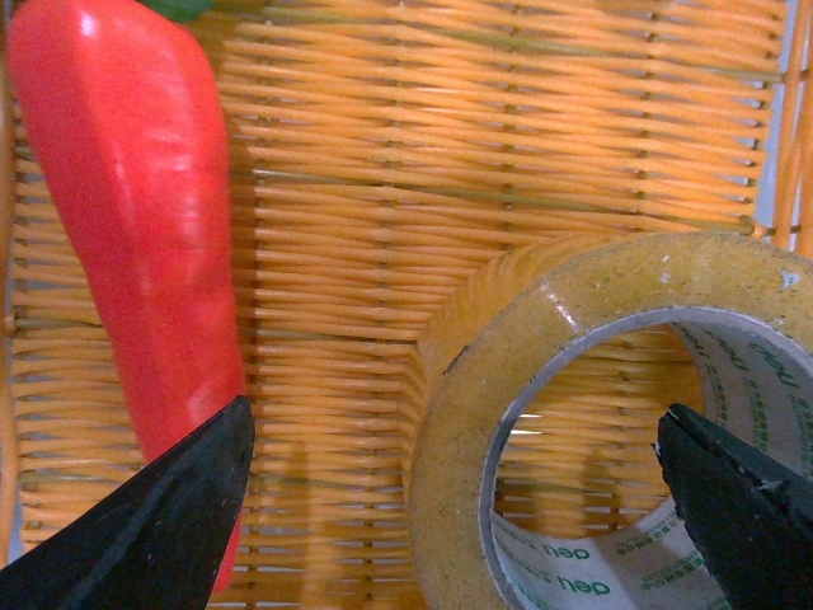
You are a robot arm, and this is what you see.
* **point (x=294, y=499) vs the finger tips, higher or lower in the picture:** Lower.
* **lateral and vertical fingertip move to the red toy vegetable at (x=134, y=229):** 7 cm left, 3 cm up.
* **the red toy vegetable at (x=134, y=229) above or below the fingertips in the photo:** Above.
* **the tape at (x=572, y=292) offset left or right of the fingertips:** 2 cm right.
